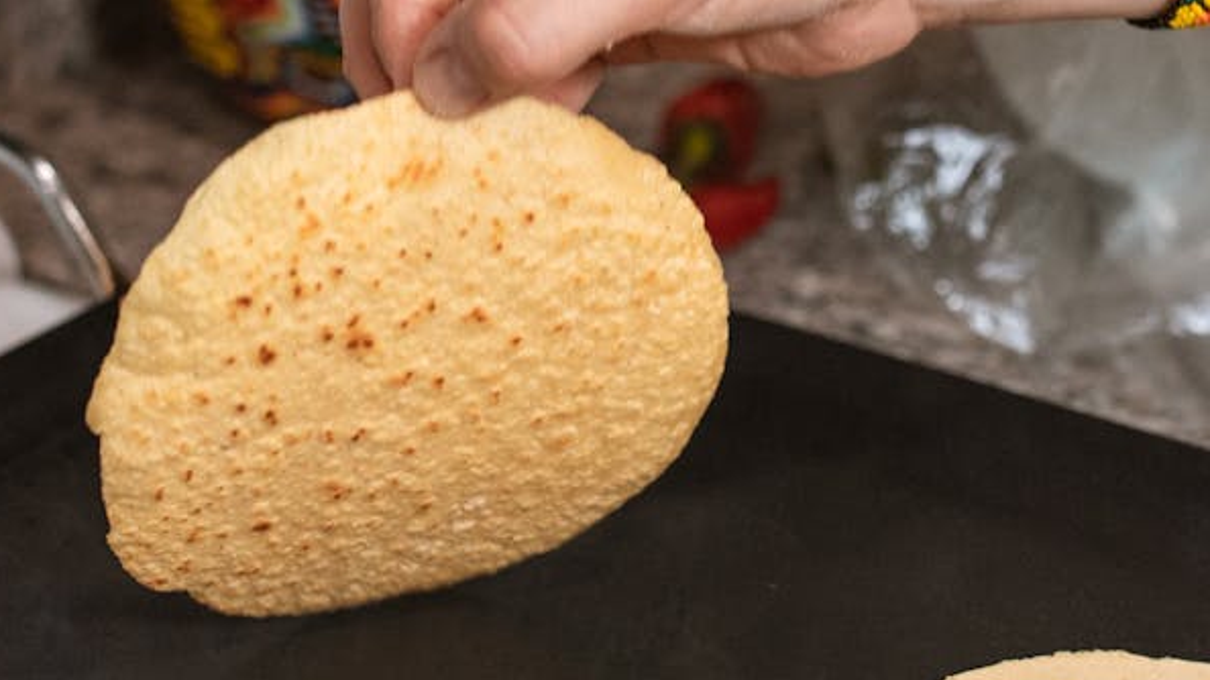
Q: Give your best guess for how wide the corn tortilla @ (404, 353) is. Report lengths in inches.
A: 5.7 inches.
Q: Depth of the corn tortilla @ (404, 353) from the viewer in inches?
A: 36.2 inches.
